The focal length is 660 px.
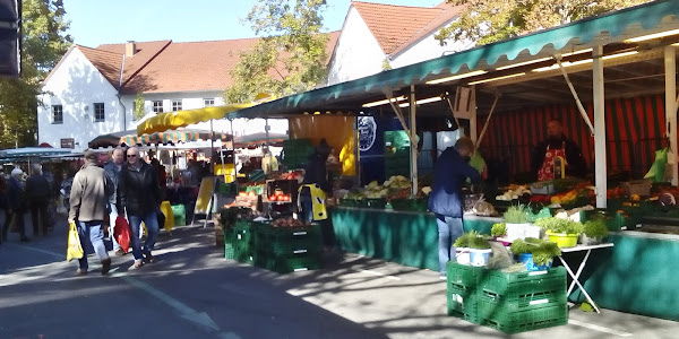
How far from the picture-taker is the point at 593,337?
6.00 m

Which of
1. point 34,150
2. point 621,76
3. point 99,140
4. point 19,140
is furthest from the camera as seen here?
point 19,140

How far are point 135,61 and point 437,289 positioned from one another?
4799cm

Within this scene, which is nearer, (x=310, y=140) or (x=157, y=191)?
(x=157, y=191)

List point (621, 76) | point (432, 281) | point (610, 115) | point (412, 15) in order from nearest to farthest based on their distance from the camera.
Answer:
point (432, 281), point (621, 76), point (610, 115), point (412, 15)

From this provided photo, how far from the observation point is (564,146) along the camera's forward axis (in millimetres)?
10289

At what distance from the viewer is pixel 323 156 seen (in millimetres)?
12703

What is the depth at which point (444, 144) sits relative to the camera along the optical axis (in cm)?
2070

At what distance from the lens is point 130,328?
22.9 ft

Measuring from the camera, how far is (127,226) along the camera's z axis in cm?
1192

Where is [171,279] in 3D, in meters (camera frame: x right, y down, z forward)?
(-2.49, 1.64, 9.84)

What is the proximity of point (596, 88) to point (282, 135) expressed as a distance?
14.1 m

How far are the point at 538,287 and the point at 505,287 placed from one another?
380 millimetres

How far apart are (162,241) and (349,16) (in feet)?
63.3

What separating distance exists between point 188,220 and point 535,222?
13482 mm

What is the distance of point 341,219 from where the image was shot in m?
12.0

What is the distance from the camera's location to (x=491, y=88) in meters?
11.5

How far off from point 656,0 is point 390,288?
460 centimetres

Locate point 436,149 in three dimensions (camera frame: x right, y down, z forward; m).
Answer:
(2.45, -0.50, 16.81)

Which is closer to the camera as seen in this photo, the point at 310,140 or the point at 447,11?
the point at 310,140

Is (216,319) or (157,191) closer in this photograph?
(216,319)

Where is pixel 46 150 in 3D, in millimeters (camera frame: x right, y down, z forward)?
(-11348, -724, 25734)

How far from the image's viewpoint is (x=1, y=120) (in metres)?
34.8
